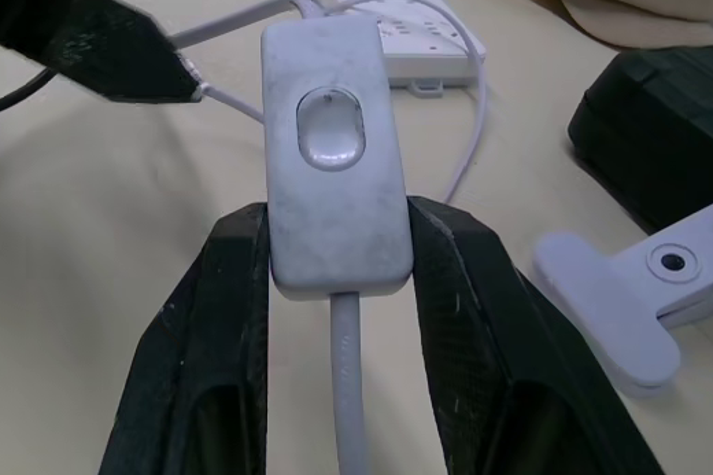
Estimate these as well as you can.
A gripper closing on the switch seen at (x=333, y=164) needs an opening of about 2 cm.
